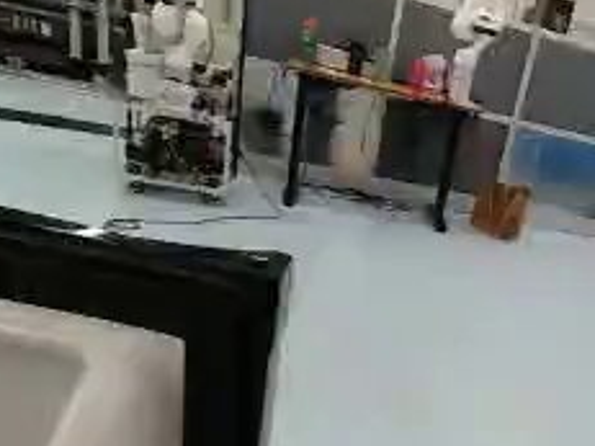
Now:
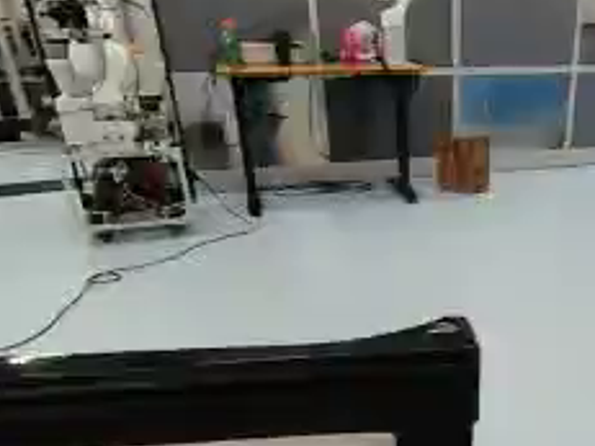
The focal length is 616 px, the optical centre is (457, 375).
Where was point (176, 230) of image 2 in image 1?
[207, 199]
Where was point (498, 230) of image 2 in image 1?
[518, 278]
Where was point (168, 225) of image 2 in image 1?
[201, 192]
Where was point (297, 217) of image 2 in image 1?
[326, 217]
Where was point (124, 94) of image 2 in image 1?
[195, 61]
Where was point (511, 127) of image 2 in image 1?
[554, 187]
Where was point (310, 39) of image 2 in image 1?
[384, 58]
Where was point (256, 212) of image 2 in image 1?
[288, 203]
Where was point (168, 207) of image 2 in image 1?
[206, 176]
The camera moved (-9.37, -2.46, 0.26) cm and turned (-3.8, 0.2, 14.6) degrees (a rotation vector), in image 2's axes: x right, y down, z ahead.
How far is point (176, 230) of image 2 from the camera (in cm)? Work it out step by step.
In image 1: (207, 199)
Lens distortion: small
Without the rotation = (207, 199) rotated by (3.8, -0.2, -14.6) degrees = (158, 225)
Parallax in x = 158 - 176 = -18 px
Pixels from centre = 158 - 457 = -299 px
Depth = (focal length * move right - pixels from centre * move ahead) / parallax = (616 * (-9.37) - (-299) * 0.26) / (-18) = (-5771.92 - (-77.74)) / (-18) = -5694.18 / (-18) = 316.3 cm
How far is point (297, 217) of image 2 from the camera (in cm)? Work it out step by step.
In image 1: (326, 217)
Lens distortion: small
Without the rotation = (326, 217) rotated by (3.8, -0.2, -14.6) degrees = (280, 212)
Parallax in x = 280 - 297 = -17 px
Pixels from centre = 280 - 457 = -177 px
Depth = (focal length * move right - pixels from centre * move ahead) / parallax = (616 * (-9.37) - (-177) * 0.26) / (-17) = (-5771.92 - (-46.02)) / (-17) = -5725.9 / (-17) = 336.8 cm
